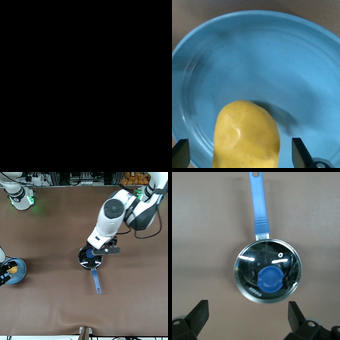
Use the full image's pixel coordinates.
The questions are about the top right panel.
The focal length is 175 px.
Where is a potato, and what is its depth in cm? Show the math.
Location: (247, 143)
Edge pixels: (213, 143), (279, 143)
Size in the image = 279 − 213 = 66 px
True size ≈ 5.6 cm
Distance from the camera = focal length × true size / size in the image = 175 × 5.6 / 66 = 14.8 cm
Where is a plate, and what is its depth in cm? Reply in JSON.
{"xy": [310, 83], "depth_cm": 14.8}
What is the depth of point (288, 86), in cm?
15.4
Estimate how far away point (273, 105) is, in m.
0.165
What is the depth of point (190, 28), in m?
0.170
